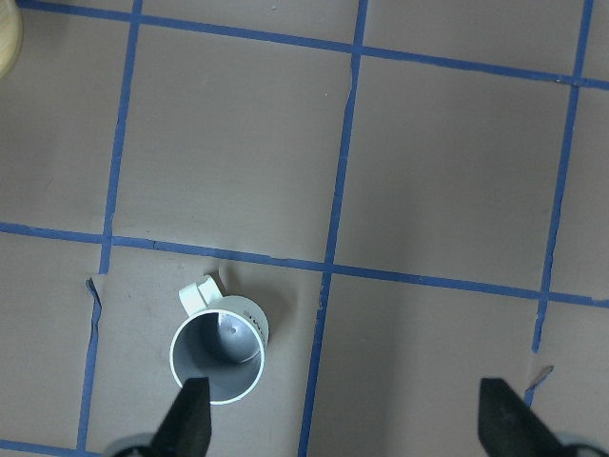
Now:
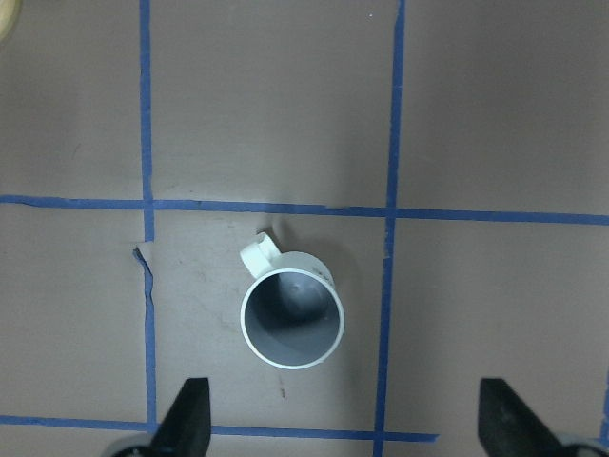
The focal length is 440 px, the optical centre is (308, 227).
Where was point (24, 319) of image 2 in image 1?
out of view
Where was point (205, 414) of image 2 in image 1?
on the gripper
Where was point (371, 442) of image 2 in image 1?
out of view
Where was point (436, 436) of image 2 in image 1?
out of view
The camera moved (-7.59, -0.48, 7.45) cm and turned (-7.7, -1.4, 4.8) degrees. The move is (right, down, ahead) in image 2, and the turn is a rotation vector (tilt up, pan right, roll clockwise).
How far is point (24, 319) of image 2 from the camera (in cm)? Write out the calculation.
Match in image 1: out of view, so can't triangulate
Estimated depth ≈ 42.5 cm
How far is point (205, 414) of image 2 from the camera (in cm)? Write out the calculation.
Match in image 1: it moves with the camera, so can't triangulate
Estimated depth ≈ 13.9 cm
